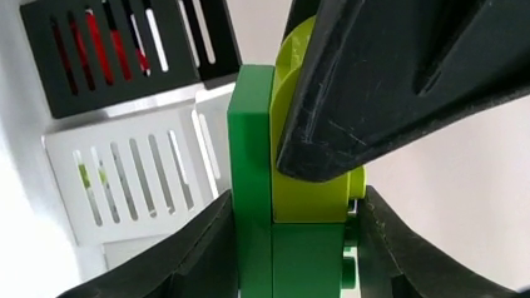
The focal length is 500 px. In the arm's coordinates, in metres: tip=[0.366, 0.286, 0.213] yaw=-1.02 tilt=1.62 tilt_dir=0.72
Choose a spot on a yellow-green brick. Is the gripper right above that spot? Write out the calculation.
Yellow-green brick: pixel (312, 194)
Going straight down, the gripper lands: left of the picture
Error right in the picture: about -0.015 m (as if seen from straight overhead; perspective puts the point's pixel right of the landing spot)
Error up in the picture: about -0.015 m
Picture right, in the arm's axes = (cos(yaw), sin(yaw)) = (cos(-1.02), sin(-1.02)) = (0.523, -0.852)
Picture up, in the arm's axes = (-sin(yaw), cos(yaw)) = (0.852, 0.523)
Move = error right * picture right + error up * picture up = -0.015 * (0.523, -0.852) + (-0.015) * (0.852, 0.523) = (-0.021, 0.005) m
Target = tip + move = (0.366, 0.286) + (-0.021, 0.005) = (0.345, 0.291) m
Distance to move = sqrt((-0.021)^2 + 0.005^2) = 0.022 m
Lined up (within 0.02 m)? 0.022 >= 0.02, so no
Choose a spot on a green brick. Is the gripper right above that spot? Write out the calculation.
Green brick: pixel (252, 194)
Going straight down, the gripper lands: left of the picture
Error right in the picture: about -0.020 m (as if seen from straight overhead; perspective puts the point's pixel right of the landing spot)
Error up in the picture: about -0.015 m
Picture right, in the arm's axes = (cos(yaw), sin(yaw)) = (cos(-1.02), sin(-1.02)) = (0.523, -0.852)
Picture up, in the arm's axes = (-sin(yaw), cos(yaw)) = (0.852, 0.523)
Move = error right * picture right + error up * picture up = -0.020 * (0.523, -0.852) + (-0.015) * (0.852, 0.523) = (-0.023, 0.009) m
Target = tip + move = (0.366, 0.286) + (-0.023, 0.009) = (0.343, 0.295) m
Distance to move = sqrt((-0.023)^2 + 0.009^2) = 0.025 m
Lined up (within 0.02 m)? 0.025 >= 0.02, so no
